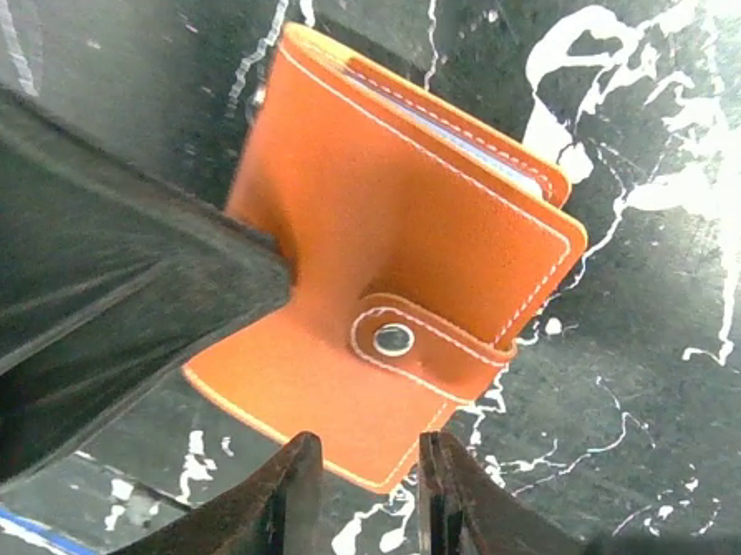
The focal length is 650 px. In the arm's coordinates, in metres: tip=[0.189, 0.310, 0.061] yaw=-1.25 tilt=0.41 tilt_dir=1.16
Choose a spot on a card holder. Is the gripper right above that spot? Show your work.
Card holder: at (426, 239)
Where the gripper would land: (400, 380)
Error right in the picture ≈ 0.005 m
Error up in the picture ≈ 0.040 m
Picture right, in the arm's axes = (cos(yaw), sin(yaw)) = (cos(-1.25), sin(-1.25)) = (0.315, -0.949)
Picture up, in the arm's axes = (-sin(yaw), cos(yaw)) = (0.949, 0.315)
Move = error right × picture right + error up × picture up = 0.005 × (0.315, -0.949) + 0.040 × (0.949, 0.315) = (0.040, 0.008) m
New position = tip + move = (0.189, 0.310) + (0.040, 0.008) = (0.229, 0.318) m
Distance to move = √(0.040² + 0.008²) = 0.041 m
Lined up (within 0.02 m)? 0.041 ≥ 0.02, so no
